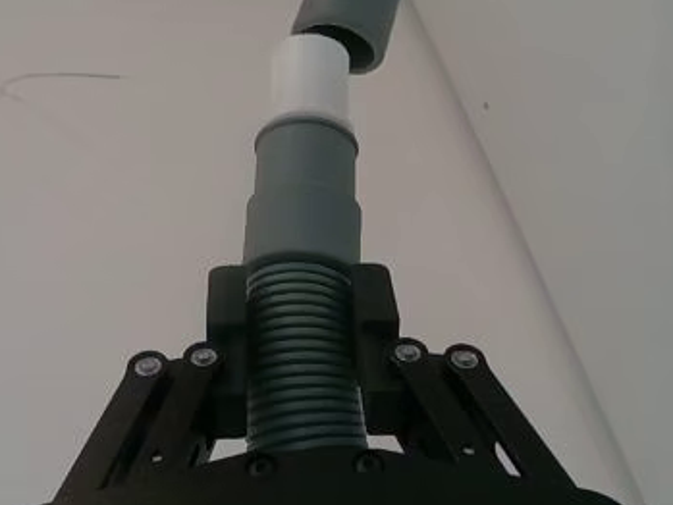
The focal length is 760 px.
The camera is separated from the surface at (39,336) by 497 mm.
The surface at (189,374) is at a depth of 147 mm.
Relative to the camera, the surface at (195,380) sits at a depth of 146 mm.
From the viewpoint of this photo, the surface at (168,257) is 546 mm away.
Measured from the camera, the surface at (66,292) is 515 mm away.
